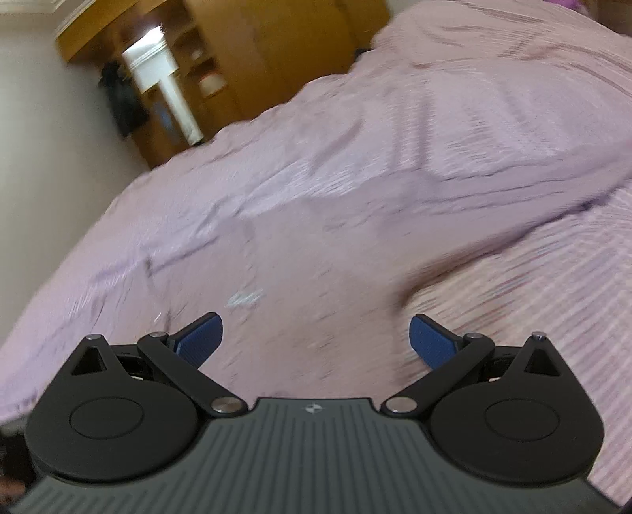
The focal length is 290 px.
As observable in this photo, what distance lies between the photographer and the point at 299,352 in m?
0.170

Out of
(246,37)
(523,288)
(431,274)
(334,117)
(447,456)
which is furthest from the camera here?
(246,37)

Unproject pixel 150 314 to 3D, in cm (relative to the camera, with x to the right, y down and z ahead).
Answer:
(-18.4, 7.5, 28.2)

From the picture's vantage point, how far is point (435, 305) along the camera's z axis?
16.0 cm

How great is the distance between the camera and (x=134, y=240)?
478mm

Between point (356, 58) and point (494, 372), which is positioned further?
point (356, 58)

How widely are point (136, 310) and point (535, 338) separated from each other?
37.2 centimetres

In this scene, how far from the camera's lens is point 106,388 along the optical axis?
50 mm

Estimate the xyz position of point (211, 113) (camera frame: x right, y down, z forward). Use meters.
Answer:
(-1.065, -1.338, 2.599)

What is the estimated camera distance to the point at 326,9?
2062 millimetres

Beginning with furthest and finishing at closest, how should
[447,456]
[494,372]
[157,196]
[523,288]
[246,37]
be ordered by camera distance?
[246,37], [157,196], [523,288], [494,372], [447,456]

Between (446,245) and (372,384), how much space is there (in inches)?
4.53

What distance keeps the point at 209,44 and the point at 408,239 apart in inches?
111.37

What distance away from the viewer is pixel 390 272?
20.0 cm

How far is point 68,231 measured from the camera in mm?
1731

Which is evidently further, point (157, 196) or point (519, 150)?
point (157, 196)

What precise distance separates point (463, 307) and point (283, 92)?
108.18 inches

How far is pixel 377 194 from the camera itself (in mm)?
291

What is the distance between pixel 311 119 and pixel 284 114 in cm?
37.5

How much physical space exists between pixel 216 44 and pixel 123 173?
5.363 feet

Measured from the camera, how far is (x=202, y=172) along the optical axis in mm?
694

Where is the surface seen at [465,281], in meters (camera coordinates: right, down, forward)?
(0.090, 0.021, 0.163)

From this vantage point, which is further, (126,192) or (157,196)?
(126,192)
